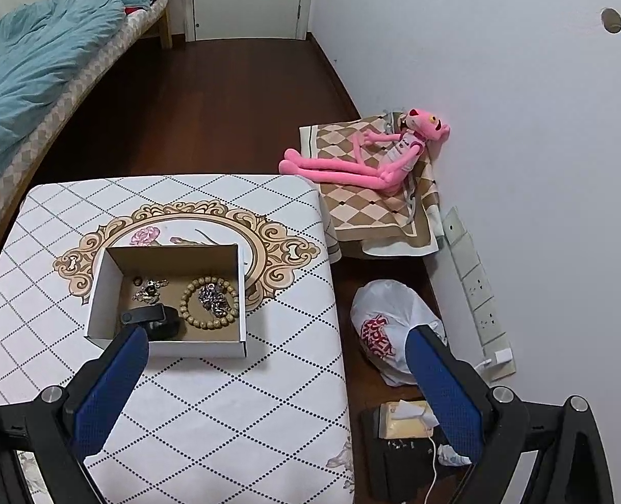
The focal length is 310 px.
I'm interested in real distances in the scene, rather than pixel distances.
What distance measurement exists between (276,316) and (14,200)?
695 millimetres

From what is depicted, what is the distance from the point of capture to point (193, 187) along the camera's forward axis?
49.5cm

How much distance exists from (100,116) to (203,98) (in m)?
0.577

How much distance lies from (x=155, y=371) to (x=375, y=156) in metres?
0.857

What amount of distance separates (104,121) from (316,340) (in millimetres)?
1560

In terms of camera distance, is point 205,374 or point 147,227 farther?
point 147,227

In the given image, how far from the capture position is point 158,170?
3.662 feet

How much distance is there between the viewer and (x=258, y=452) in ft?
0.985

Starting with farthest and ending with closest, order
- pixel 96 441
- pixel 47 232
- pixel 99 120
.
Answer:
1. pixel 99 120
2. pixel 47 232
3. pixel 96 441

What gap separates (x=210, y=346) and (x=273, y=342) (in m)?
0.089

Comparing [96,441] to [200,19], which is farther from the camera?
[200,19]

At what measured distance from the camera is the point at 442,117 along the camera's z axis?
75.9cm

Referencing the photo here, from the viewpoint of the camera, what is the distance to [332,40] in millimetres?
1586

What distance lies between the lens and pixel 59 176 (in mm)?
1015

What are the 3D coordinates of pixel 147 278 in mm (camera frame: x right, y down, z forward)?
(-222, 38, 390)

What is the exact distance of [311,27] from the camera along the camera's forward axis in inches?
77.44

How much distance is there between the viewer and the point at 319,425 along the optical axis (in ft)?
1.077

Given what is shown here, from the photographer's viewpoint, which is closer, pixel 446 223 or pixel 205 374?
pixel 205 374

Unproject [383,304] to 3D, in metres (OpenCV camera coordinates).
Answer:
(0.188, 0.135, 0.783)

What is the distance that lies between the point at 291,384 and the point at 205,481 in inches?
6.26

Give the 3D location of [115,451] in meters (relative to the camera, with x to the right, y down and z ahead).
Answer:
(-0.219, 0.241, 0.261)

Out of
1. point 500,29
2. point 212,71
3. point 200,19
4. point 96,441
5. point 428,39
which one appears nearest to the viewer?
point 96,441

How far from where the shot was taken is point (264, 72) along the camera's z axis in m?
1.671
